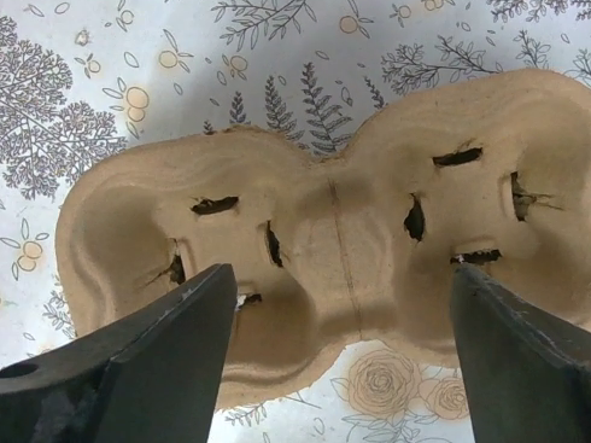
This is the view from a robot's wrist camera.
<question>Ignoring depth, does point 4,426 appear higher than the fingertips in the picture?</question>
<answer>no</answer>
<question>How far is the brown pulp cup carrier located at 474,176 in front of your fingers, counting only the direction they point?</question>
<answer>roughly 7.4 centimetres</answer>
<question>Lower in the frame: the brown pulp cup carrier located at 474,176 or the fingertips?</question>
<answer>the fingertips</answer>
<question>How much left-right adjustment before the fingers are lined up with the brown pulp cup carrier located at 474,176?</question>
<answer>right 5.8 centimetres</answer>
